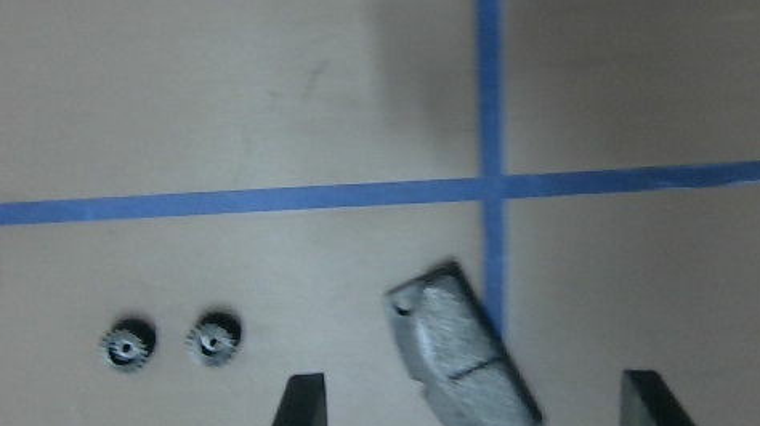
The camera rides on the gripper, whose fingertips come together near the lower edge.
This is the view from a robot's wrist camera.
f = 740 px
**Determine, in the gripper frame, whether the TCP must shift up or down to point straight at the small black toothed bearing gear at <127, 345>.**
down

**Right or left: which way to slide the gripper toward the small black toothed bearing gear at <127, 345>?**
left

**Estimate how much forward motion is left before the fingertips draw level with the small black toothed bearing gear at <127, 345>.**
6 in

